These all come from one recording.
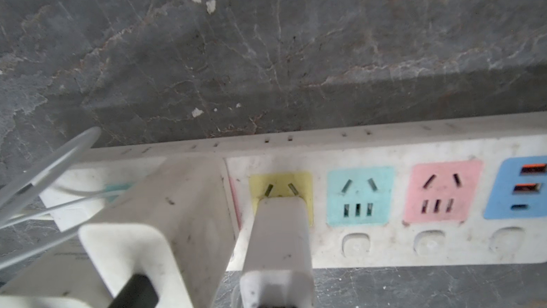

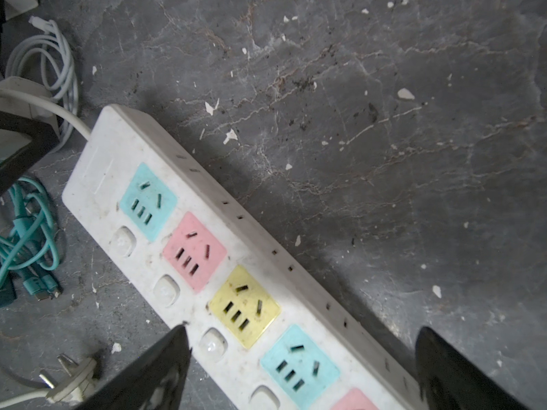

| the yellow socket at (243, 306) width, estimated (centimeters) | 3 |
